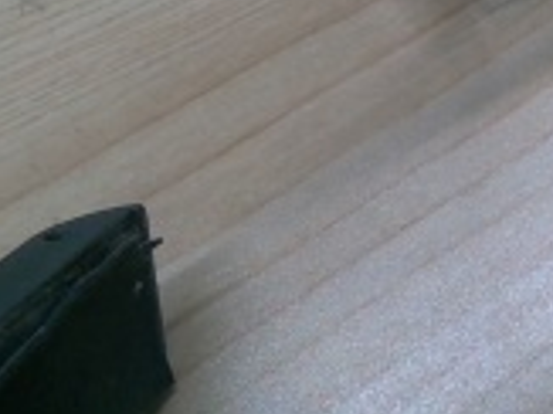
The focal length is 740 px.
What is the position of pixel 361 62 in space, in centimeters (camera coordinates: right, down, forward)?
(1.4, -2.3, 11.8)

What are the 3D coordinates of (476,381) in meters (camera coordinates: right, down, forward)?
(0.026, 0.023, 0.092)

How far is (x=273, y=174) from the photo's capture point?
0.112m

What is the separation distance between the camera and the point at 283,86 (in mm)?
118

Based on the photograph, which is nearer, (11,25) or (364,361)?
(364,361)

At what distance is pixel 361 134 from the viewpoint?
11.2 centimetres

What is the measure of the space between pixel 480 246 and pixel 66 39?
77 millimetres

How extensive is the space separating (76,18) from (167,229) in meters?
0.044

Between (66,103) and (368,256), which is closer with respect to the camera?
(368,256)

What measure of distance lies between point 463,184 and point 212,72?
0.147ft

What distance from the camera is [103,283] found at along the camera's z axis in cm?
7.8

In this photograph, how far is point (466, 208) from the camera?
0.103 m

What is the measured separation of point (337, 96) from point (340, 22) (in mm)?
15

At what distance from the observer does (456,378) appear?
93 mm

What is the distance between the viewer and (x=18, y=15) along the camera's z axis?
0.442ft

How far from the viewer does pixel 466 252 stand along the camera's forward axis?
0.100m

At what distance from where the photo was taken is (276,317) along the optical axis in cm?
10.2

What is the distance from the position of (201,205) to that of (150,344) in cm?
2.8

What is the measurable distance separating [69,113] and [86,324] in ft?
0.185

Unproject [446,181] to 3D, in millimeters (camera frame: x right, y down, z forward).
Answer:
(25, -4, 106)
